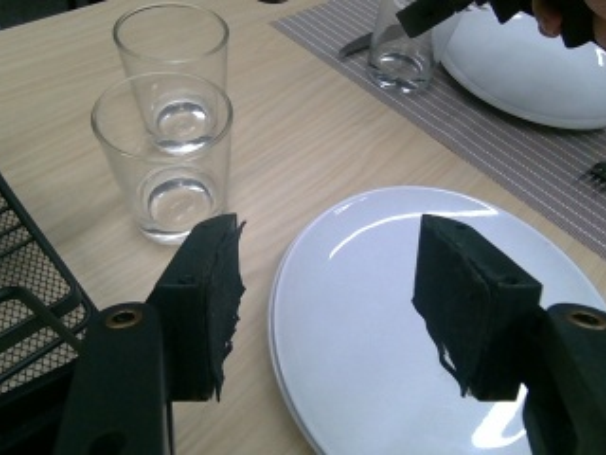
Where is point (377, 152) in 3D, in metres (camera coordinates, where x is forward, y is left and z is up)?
(0.344, -0.062, 0.062)

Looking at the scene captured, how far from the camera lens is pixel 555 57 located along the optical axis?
45.5cm

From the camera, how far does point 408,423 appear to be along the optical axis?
0.216 m

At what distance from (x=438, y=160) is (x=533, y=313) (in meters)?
0.292

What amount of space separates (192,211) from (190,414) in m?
0.112

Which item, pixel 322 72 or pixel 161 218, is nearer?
pixel 161 218

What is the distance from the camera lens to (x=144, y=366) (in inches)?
2.24

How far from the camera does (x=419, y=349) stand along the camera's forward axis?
0.796ft

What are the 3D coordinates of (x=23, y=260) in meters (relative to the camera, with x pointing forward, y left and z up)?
(0.246, 0.171, -0.020)

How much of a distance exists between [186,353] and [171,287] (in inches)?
0.51

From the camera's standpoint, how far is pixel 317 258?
257mm

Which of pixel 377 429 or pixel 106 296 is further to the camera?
pixel 106 296

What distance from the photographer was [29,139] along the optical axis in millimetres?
309

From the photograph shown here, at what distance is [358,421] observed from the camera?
0.208 meters

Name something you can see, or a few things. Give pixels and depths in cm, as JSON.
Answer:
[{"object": "white plate", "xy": [387, 321], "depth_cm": 25.1}]

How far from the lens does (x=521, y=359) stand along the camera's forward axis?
7.6cm

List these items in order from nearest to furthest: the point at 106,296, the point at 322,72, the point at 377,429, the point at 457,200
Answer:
the point at 377,429 → the point at 106,296 → the point at 457,200 → the point at 322,72

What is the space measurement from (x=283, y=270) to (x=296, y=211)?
0.223ft
